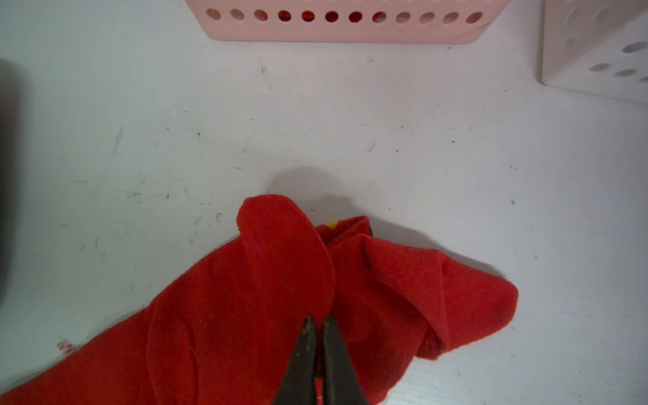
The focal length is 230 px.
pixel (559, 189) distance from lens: 5.8in
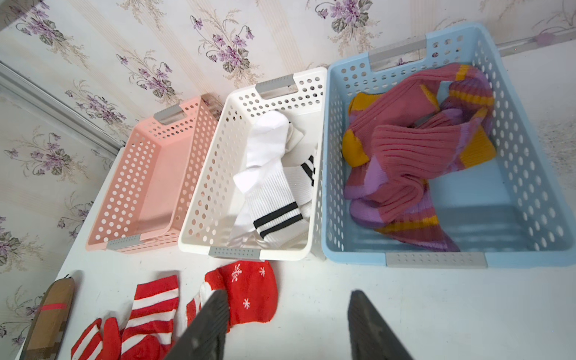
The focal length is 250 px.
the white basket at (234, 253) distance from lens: 12.7in
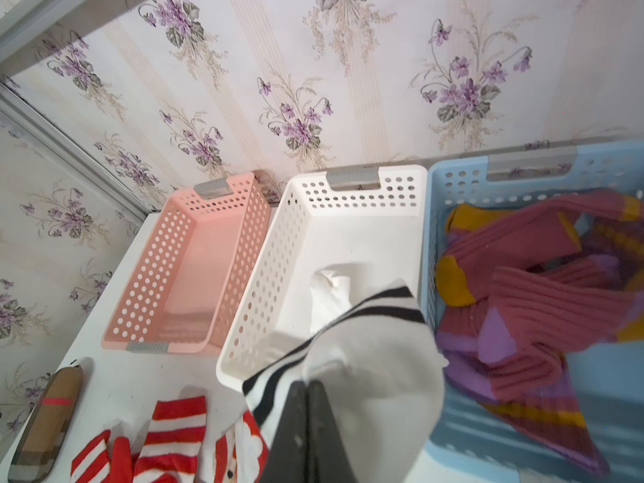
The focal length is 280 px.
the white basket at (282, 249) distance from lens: 16.9in
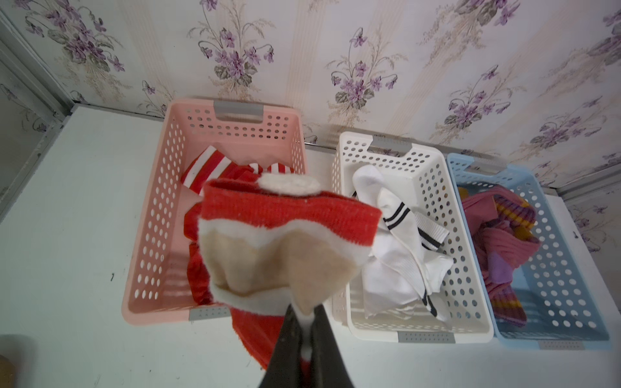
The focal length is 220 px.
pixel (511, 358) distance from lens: 14.3in
